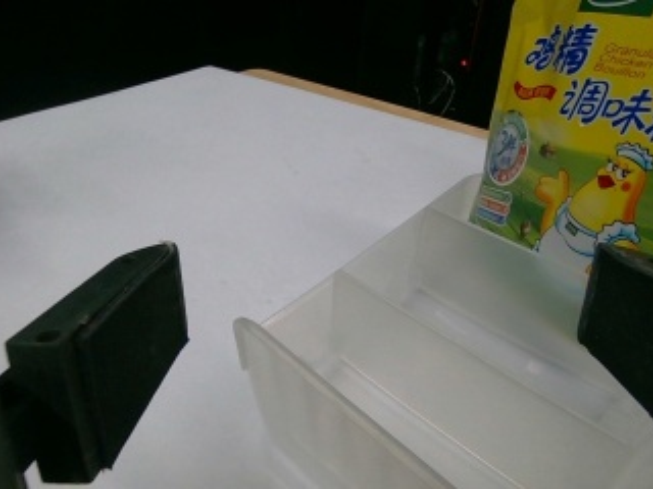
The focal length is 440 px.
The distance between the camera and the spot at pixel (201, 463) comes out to 19 cm.
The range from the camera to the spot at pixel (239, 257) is 31 cm.
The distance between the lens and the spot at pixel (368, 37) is 149 cm.
